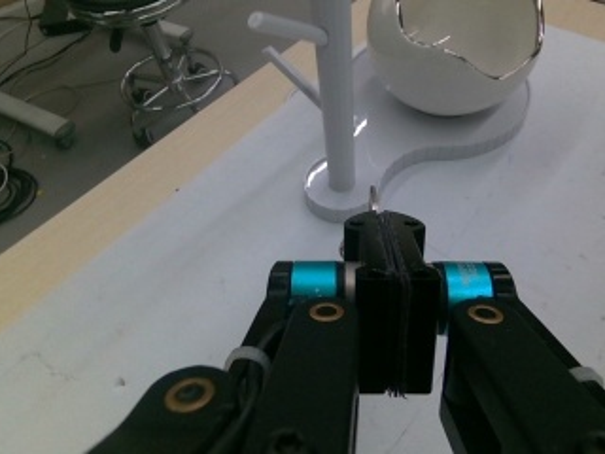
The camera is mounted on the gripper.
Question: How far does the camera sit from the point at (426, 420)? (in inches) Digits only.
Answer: 8.7

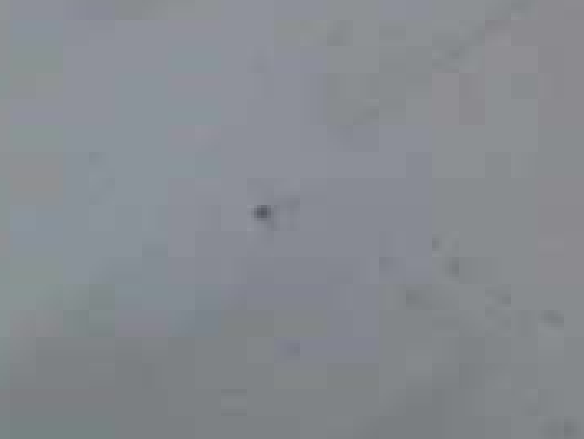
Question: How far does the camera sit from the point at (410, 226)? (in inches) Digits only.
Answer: 8.8

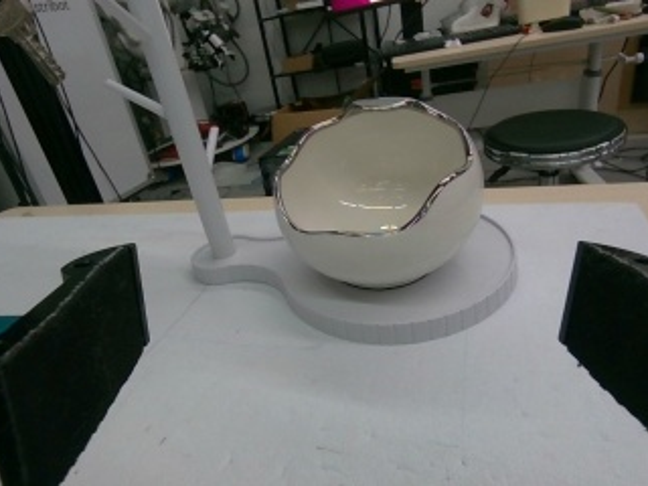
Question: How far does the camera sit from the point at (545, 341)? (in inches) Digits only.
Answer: 9.7

